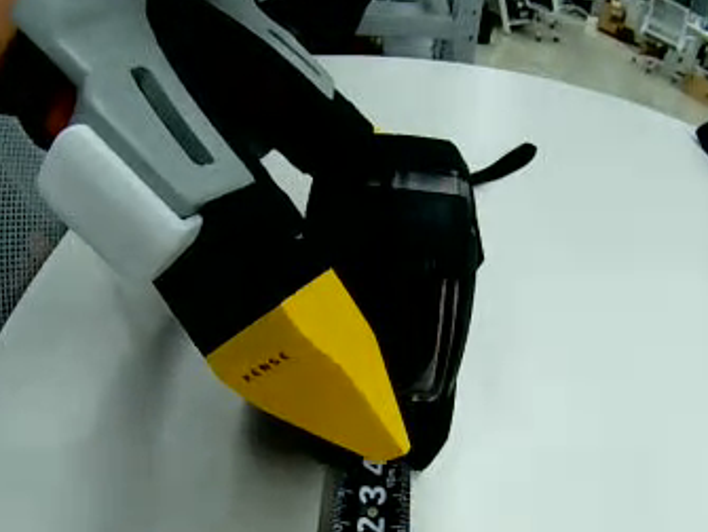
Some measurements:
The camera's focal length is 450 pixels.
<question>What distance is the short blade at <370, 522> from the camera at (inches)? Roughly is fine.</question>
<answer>4 in.</answer>
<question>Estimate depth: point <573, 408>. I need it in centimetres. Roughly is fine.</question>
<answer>16 cm.</answer>
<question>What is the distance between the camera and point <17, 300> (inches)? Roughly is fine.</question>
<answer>9 in.</answer>
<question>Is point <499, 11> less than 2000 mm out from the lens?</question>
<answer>Nope.</answer>
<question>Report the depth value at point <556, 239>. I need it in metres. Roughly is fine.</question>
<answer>0.23 m.</answer>
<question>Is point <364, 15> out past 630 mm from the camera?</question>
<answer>Yep.</answer>
